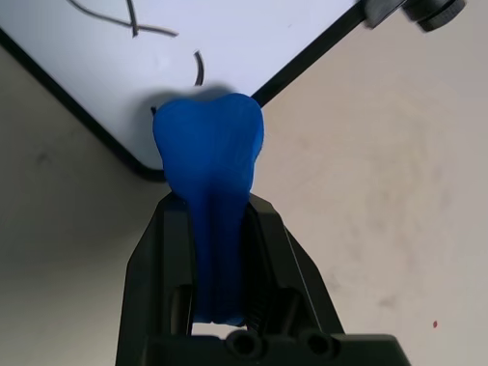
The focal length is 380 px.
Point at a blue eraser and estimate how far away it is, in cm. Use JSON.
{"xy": [210, 163], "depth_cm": 12.1}
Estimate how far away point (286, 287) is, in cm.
8.8
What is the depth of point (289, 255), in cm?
9.8
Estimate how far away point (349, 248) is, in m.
0.179
